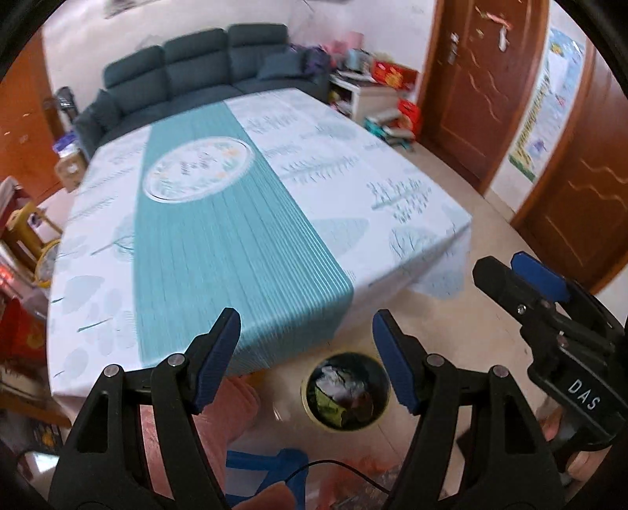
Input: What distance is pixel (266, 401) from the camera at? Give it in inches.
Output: 33.9 inches
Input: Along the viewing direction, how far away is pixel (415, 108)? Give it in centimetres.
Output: 201.4 centimetres
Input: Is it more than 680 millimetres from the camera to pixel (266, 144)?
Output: no
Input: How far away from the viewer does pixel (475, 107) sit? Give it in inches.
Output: 64.8 inches
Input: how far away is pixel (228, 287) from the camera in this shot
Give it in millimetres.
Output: 260 millimetres
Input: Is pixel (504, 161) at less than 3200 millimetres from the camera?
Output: yes
